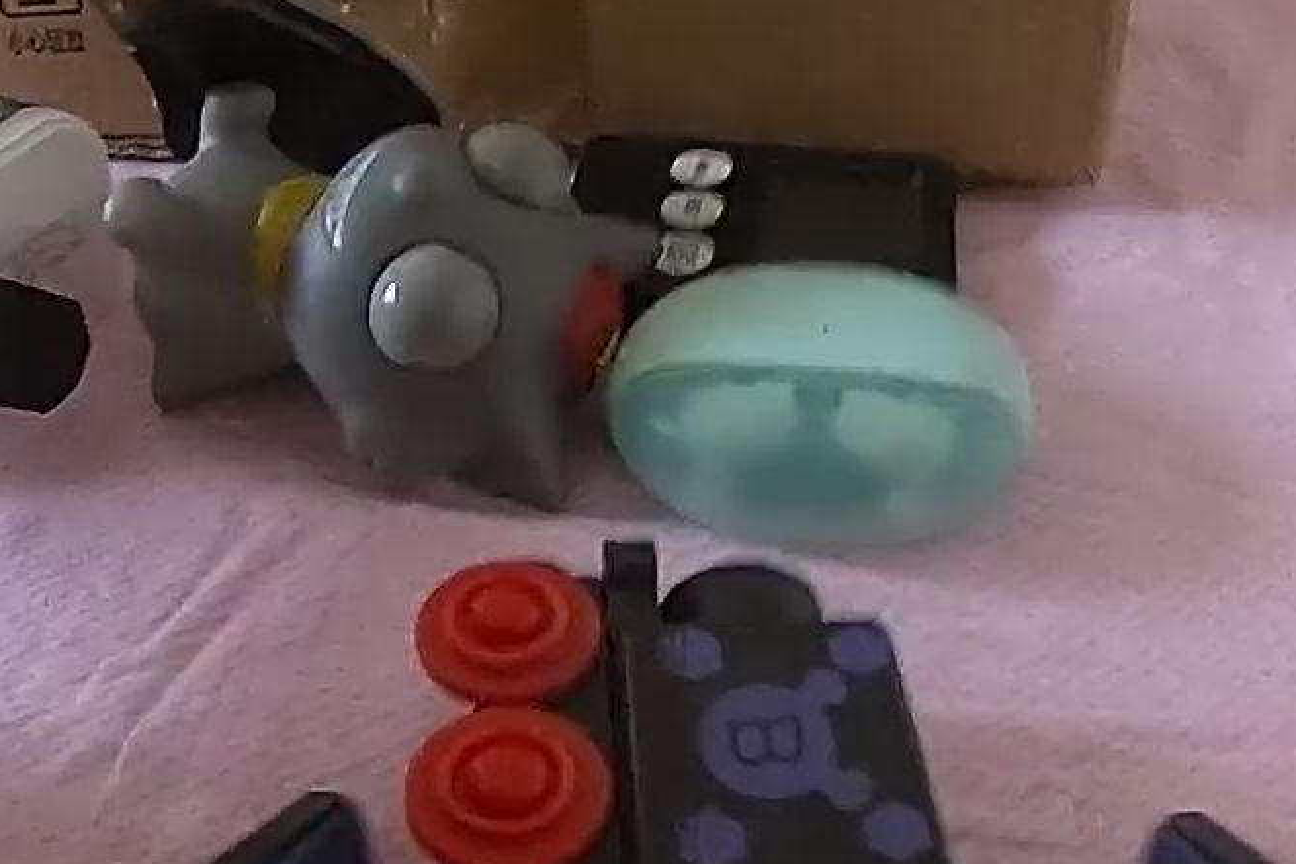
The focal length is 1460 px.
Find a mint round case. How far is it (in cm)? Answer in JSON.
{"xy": [812, 403], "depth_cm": 19.4}
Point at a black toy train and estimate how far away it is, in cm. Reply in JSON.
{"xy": [734, 814], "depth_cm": 13.2}
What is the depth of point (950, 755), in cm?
17.3
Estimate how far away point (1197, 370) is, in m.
0.234
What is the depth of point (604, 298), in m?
0.208
